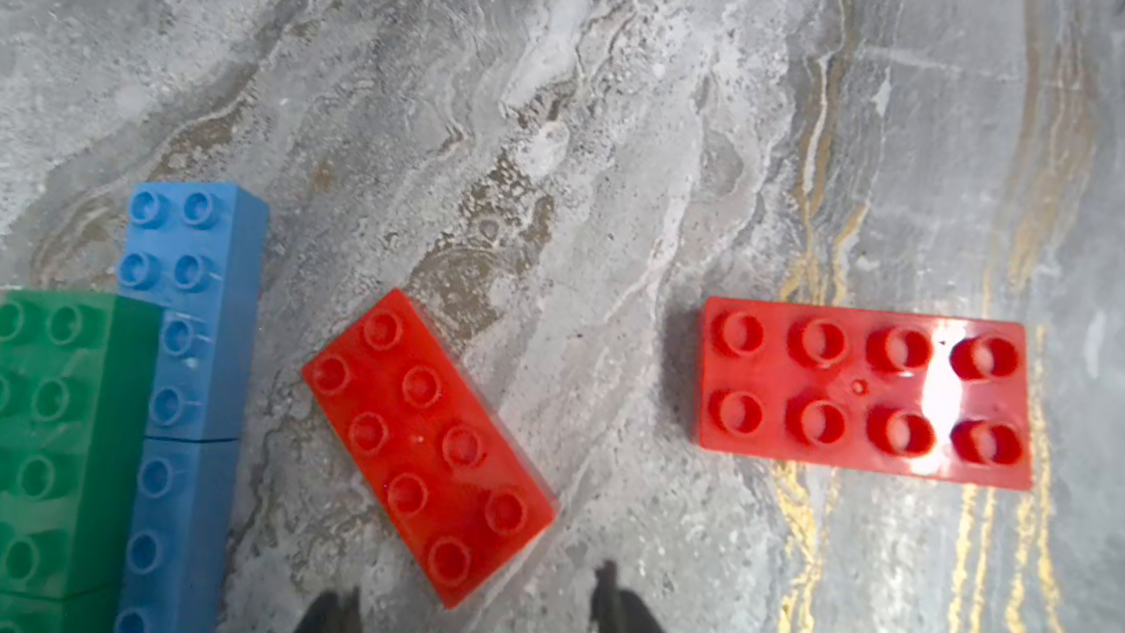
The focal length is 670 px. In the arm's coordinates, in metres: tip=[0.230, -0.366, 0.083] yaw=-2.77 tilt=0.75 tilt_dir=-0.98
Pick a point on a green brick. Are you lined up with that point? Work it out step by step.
Green brick: pixel (47, 478)
Going straight down, the gripper lands at: (538, 554)
Gap right in the image ≈ -0.104 m
Gap up in the image ≈ 0.018 m
Image right, in the arm's axes = (cos(yaw), sin(yaw)) = (cos(-2.77), sin(-2.77)) = (-0.932, -0.363)
Image up, in the arm's axes = (-sin(yaw), cos(yaw)) = (0.363, -0.932)
Move = gap right × image right + gap up × image up = -0.104 × (-0.932, -0.363) + 0.018 × (0.363, -0.932) = (0.103, 0.021) m
Goal = tip + move = (0.230, -0.366) + (0.103, 0.021) = (0.333, -0.345) m
Distance to move = √(0.103² + 0.021²) = 0.105 m
Lined up (within 0.02 m)? 0.105 ≥ 0.02, so no
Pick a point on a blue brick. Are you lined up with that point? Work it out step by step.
Blue brick: pixel (199, 225)
Going straight down, the gripper lands at: (538, 554)
Gap right in the image ≈ -0.085 m
Gap up in the image ≈ 0.077 m
Image right, in the arm's axes = (cos(yaw), sin(yaw)) = (cos(-2.77), sin(-2.77)) = (-0.932, -0.363)
Image up, in the arm's axes = (-sin(yaw), cos(yaw)) = (0.363, -0.932)
Move = gap right × image right + gap up × image up = -0.085 × (-0.932, -0.363) + 0.077 × (0.363, -0.932) = (0.107, -0.041) m
Goal = tip + move = (0.230, -0.366) + (0.107, -0.041) = (0.337, -0.407) m
Distance to move = √(0.107² + (-0.041)²) = 0.115 m
Lined up (within 0.02 m)? 0.115 ≥ 0.02, so no
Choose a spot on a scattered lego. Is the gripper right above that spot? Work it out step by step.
Scattered lego: pixel (876, 391)
Going straight down, the gripper lands at: (538, 554)
Gap right in the image ≈ 0.075 m
Gap up in the image ≈ 0.035 m
Image right, in the arm's axes = (cos(yaw), sin(yaw)) = (cos(-2.77), sin(-2.77)) = (-0.932, -0.363)
Image up, in the arm's axes = (-sin(yaw), cos(yaw)) = (0.363, -0.932)
Move = gap right × image right + gap up × image up = 0.075 × (-0.932, -0.363) + 0.035 × (0.363, -0.932) = (-0.057, -0.060) m
Goal = tip + move = (0.230, -0.366) + (-0.057, -0.060) = (0.173, -0.426) m
Distance to move = √((-0.057)² + (-0.060)²) = 0.083 m
Lined up (within 0.02 m)? 0.083 ≥ 0.02, so no
